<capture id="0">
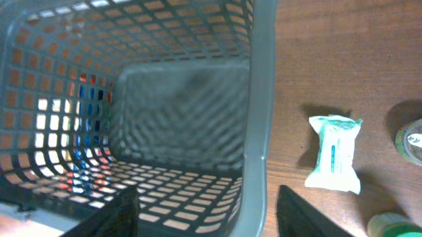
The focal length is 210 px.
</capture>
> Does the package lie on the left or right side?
Right
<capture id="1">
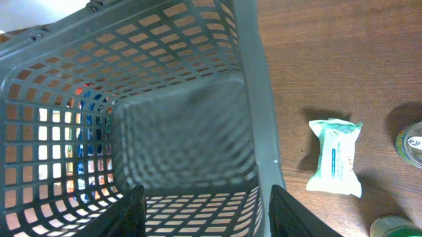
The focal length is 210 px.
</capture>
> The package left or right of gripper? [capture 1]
Right
